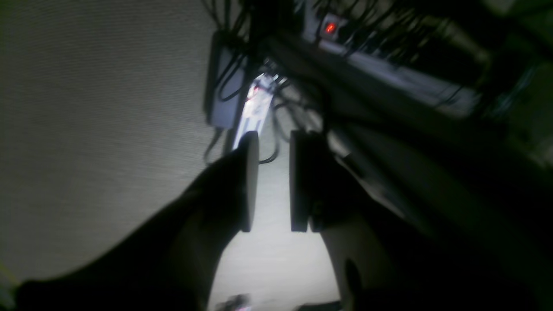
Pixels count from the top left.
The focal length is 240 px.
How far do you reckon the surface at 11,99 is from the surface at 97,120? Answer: ~6.4 in
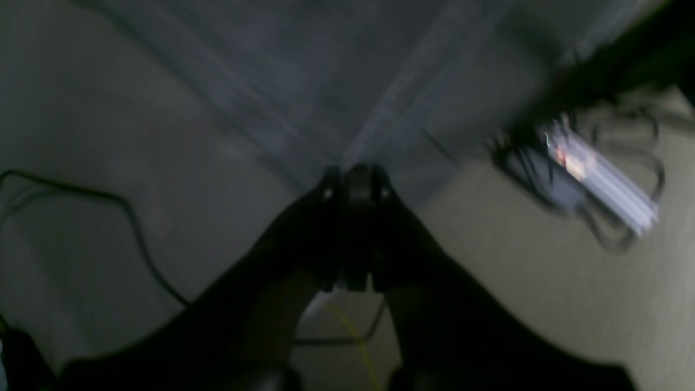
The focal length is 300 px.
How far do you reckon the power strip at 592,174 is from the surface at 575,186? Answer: ~1.8 in
